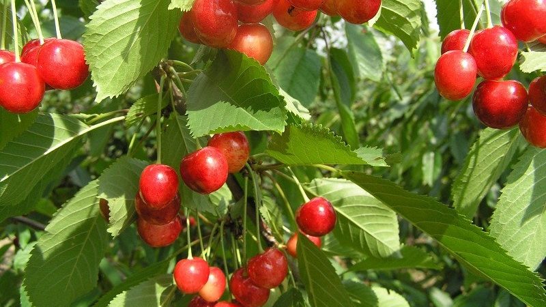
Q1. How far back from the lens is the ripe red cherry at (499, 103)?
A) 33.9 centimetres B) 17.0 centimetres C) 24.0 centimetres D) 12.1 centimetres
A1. A

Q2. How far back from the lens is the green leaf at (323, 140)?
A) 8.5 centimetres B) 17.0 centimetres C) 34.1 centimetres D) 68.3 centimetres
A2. C

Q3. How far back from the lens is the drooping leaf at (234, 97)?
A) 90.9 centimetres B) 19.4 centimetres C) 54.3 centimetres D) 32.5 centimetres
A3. D

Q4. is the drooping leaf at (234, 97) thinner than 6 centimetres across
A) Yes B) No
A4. A

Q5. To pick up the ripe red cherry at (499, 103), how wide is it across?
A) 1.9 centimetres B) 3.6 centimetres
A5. A

